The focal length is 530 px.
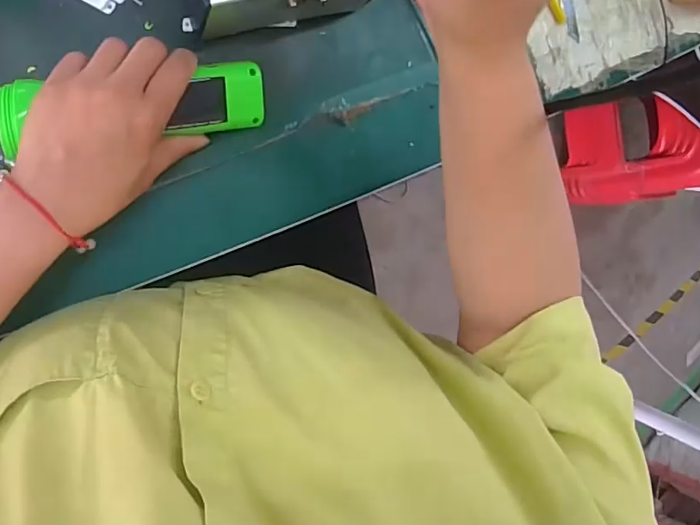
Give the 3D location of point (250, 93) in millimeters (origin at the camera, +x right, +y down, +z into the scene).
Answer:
(-58, -103, 308)

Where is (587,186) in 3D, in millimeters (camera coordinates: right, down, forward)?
(596, -164, 1189)

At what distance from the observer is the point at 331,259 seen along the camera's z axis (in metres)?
0.520

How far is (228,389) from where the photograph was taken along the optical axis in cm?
23.6

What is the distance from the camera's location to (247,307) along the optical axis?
0.289m

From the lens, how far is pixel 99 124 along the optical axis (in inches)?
9.35

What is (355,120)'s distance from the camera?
0.365m

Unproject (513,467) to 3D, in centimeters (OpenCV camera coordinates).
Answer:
(8.2, 9.3, 22.6)

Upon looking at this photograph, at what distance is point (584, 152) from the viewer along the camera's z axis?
1193mm

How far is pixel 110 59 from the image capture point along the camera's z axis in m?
0.254

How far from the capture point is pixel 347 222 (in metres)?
0.568

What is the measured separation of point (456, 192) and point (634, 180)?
39.20 inches

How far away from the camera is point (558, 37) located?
42.9cm
